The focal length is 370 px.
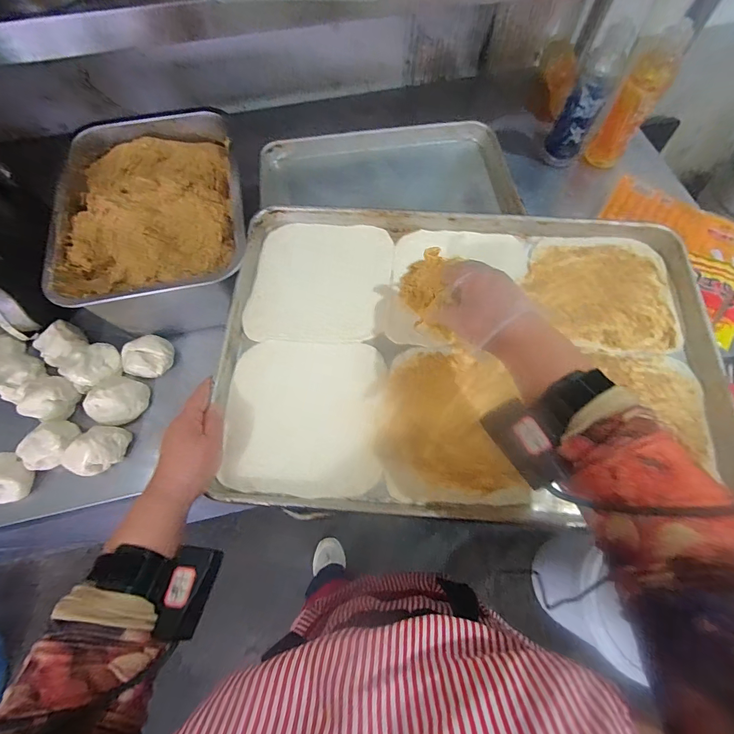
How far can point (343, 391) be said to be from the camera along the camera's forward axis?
1.495 ft

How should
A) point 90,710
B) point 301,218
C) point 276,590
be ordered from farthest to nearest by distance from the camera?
point 276,590
point 301,218
point 90,710

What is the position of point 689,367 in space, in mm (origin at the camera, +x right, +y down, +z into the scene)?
(404, 0, 463)

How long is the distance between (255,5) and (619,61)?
25.88 inches

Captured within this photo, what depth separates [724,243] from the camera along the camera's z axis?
2.040ft

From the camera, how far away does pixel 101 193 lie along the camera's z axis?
1.829 feet

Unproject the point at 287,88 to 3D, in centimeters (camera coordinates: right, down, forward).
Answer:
(-18.5, -65.2, 86.6)

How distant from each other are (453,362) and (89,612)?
41.7cm

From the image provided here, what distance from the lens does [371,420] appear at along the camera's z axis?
43.9 centimetres

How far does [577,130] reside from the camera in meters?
0.686

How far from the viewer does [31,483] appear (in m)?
0.514

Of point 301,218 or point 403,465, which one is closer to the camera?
point 403,465

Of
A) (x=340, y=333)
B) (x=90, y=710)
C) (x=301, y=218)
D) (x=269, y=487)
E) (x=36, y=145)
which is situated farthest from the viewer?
(x=36, y=145)

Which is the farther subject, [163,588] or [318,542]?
[318,542]

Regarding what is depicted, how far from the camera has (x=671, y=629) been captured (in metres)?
0.214

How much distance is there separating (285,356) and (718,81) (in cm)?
153.6

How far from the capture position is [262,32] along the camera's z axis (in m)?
0.753

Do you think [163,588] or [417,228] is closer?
[163,588]

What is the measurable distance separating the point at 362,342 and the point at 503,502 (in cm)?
24.8

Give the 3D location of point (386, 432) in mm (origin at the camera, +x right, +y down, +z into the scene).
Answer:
(23, 76, 431)

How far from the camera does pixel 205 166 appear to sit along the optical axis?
0.628m

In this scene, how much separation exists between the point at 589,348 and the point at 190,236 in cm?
58.5

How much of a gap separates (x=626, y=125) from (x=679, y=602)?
803 mm
